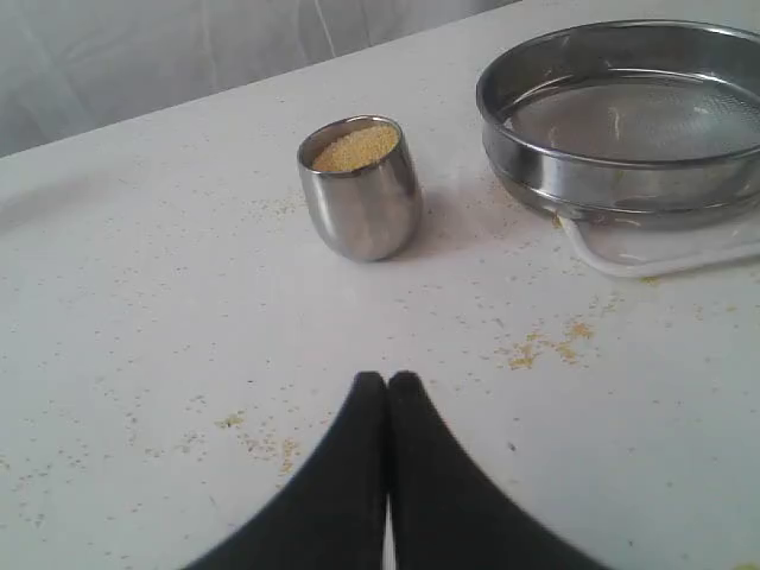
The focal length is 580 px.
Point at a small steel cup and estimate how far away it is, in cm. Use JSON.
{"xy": [362, 191], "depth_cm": 33.4}
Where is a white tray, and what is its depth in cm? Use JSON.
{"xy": [665, 248], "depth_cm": 33.9}
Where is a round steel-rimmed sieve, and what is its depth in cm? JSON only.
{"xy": [624, 113], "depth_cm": 45.1}
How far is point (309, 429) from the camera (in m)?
0.294
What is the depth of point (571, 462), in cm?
25.3
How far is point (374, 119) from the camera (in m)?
0.367
